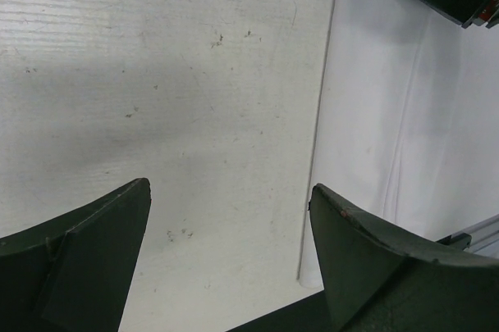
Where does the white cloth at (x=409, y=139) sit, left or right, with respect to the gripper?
right
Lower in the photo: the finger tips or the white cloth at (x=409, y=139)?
the finger tips
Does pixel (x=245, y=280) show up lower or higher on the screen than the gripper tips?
lower
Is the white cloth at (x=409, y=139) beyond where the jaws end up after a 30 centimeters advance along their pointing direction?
no
